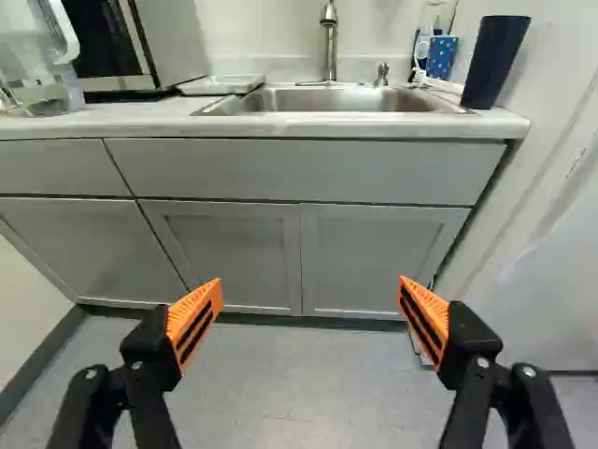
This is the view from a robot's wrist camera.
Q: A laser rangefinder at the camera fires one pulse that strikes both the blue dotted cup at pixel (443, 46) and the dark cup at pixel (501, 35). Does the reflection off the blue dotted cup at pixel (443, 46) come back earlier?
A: no
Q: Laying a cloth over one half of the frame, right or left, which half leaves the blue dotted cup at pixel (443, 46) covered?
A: right
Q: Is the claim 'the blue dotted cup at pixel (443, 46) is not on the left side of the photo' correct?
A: yes
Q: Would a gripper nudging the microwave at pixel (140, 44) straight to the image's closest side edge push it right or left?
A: left
